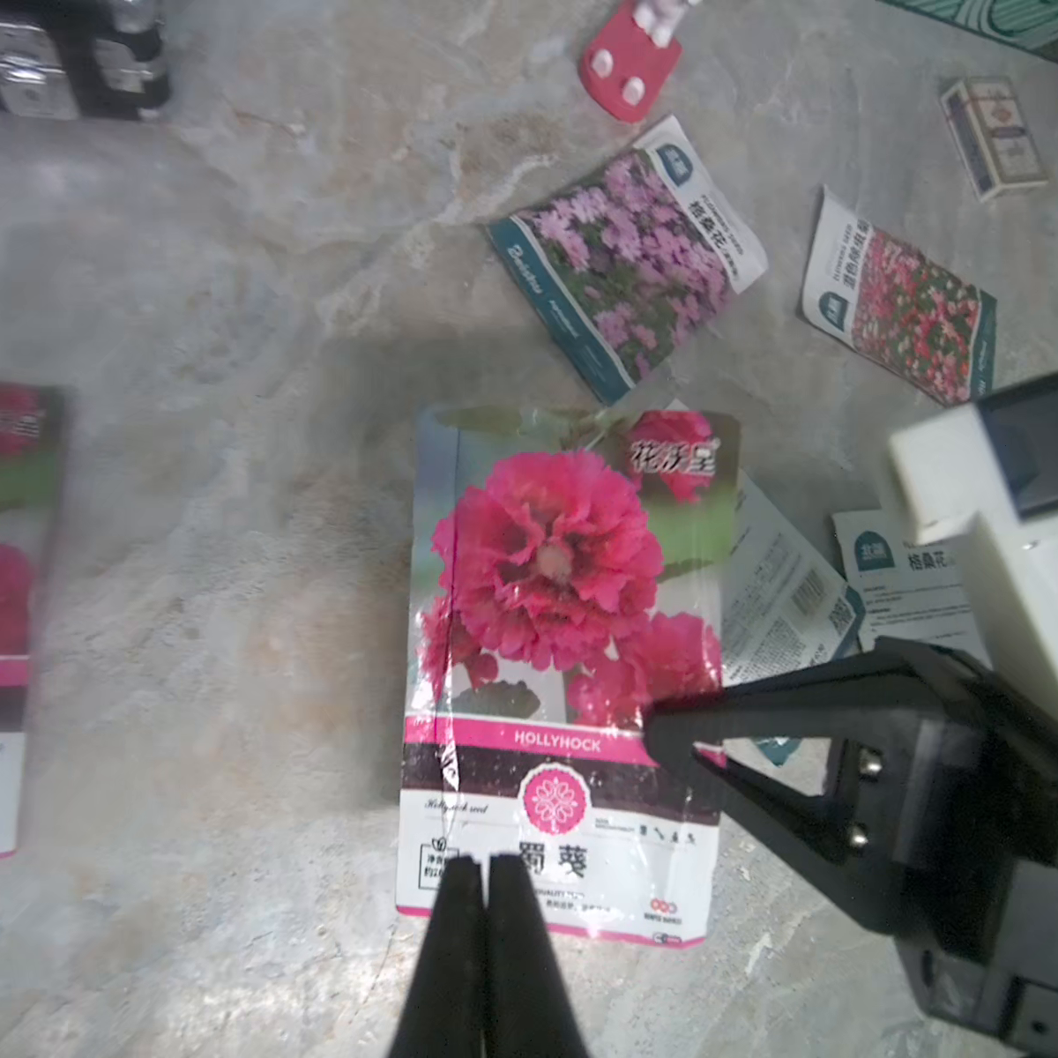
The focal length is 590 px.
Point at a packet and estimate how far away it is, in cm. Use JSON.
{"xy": [570, 556], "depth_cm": 19.8}
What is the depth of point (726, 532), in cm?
19.7
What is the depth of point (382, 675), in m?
0.272
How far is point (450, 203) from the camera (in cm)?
32.5
